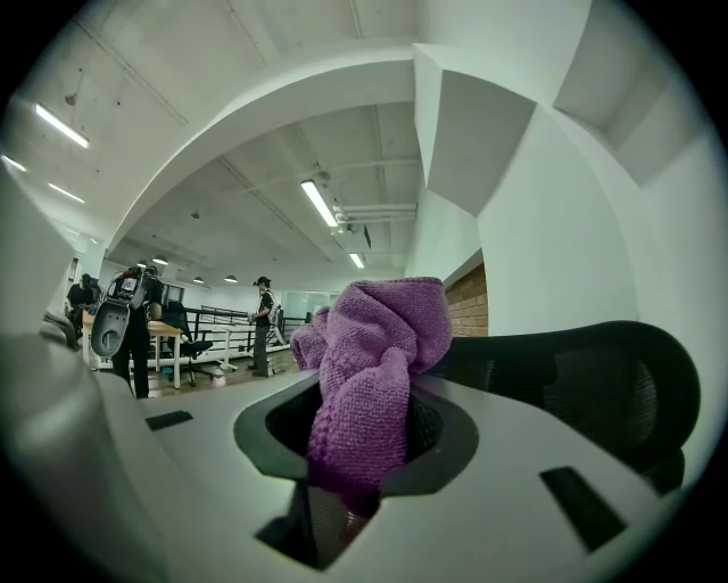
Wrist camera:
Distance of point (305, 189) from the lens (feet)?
It's roughly 7.0 feet from the lens.
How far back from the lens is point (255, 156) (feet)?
Approximately 6.2 feet.
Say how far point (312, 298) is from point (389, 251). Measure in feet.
About 8.9 feet, straight-line.
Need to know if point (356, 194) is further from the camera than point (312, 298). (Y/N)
N
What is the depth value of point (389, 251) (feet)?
That's 14.6 feet.
